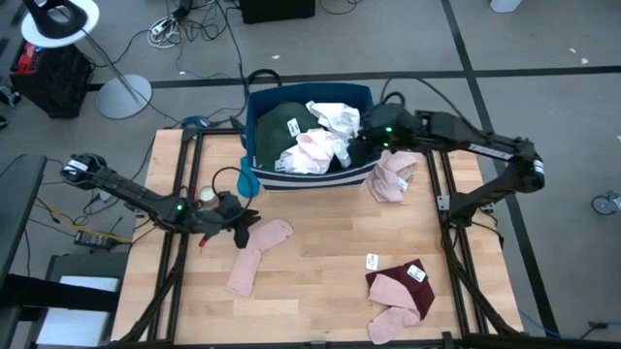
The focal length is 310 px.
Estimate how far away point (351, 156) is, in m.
0.735
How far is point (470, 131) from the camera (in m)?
0.633
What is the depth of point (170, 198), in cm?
79.8
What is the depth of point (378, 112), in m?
0.652
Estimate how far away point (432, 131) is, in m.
0.622
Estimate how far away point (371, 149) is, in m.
0.763
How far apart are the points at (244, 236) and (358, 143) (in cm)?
38.9
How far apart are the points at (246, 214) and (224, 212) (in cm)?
10.9
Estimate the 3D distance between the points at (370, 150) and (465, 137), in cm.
21.7
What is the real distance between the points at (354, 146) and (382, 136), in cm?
7.0
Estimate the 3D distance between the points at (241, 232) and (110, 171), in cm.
34.9
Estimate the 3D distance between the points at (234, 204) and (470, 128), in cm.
59.8
